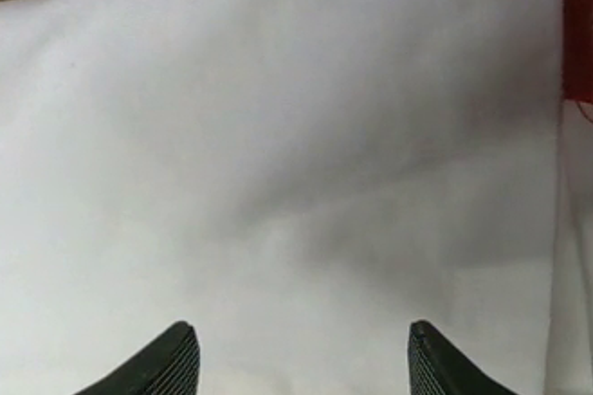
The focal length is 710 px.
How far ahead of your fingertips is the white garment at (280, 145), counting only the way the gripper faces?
2 in

